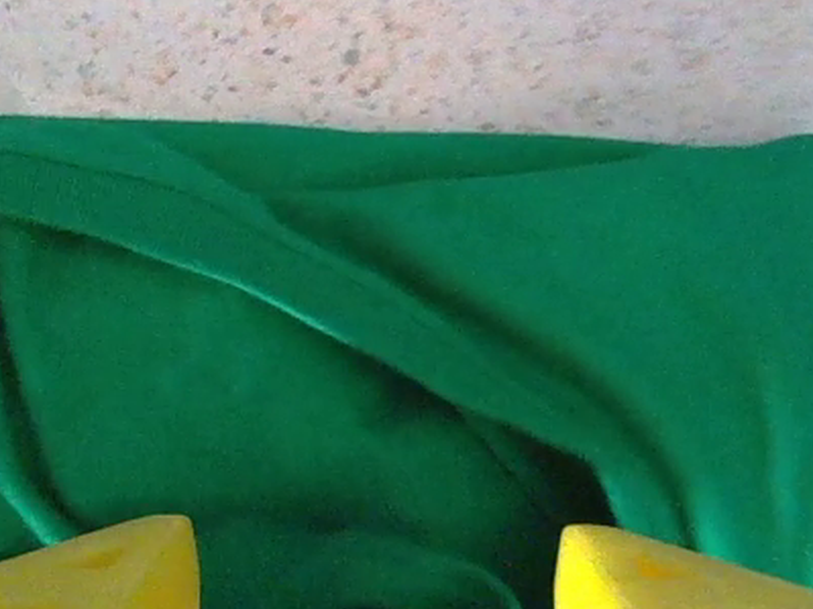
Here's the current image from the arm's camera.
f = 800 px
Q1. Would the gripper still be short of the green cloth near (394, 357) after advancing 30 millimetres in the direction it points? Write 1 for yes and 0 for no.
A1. 1

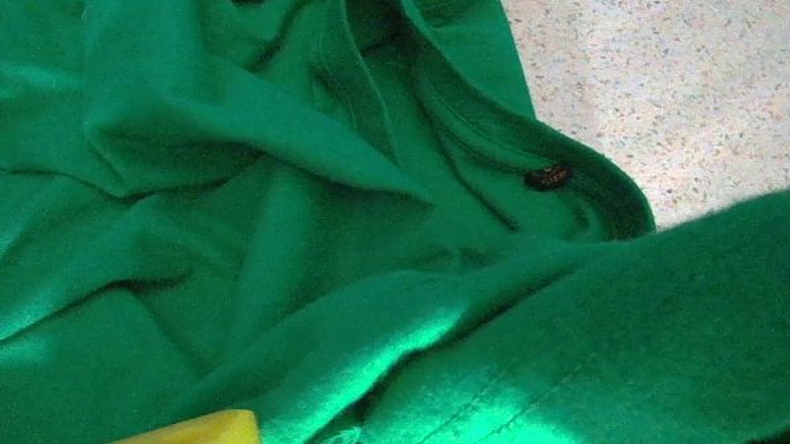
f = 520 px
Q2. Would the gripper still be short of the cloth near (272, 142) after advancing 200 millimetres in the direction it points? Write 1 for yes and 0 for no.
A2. 0

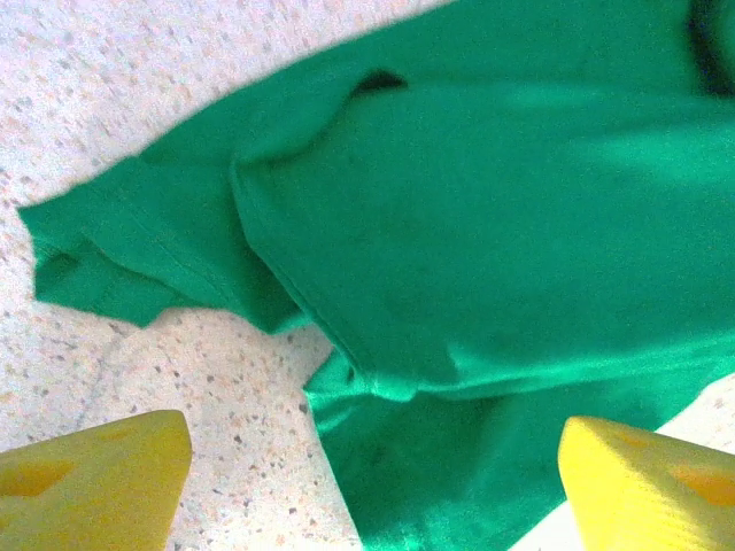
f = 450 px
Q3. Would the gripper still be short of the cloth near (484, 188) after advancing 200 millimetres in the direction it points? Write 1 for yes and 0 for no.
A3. 0

